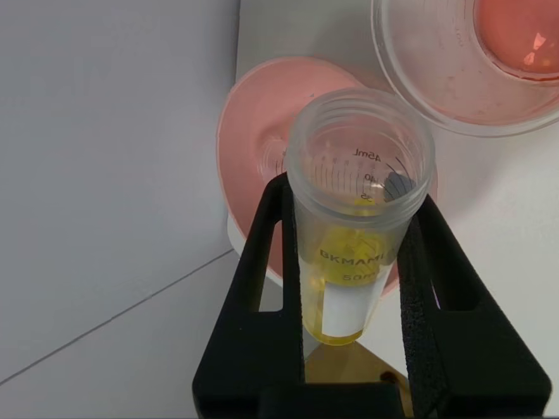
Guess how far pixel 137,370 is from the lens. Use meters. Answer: Its depth is about 0.437 meters.
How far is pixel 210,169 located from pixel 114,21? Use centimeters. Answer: That's roughly 15.4 centimeters.
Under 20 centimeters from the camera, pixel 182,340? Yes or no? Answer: No.
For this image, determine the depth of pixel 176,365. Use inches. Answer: 19.3 inches or so.
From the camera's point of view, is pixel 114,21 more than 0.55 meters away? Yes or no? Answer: No.
